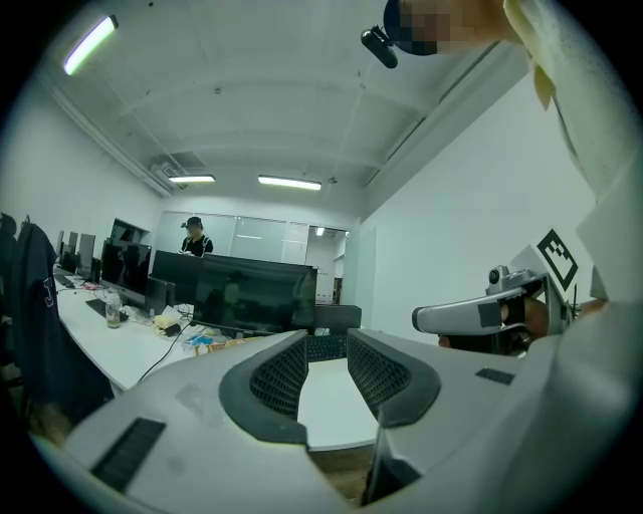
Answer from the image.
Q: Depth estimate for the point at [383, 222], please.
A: It's 241.6 cm away.
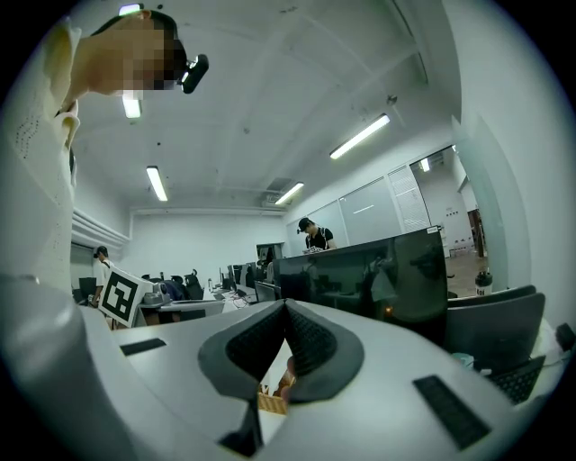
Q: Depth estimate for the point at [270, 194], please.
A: It's 422.2 cm away.
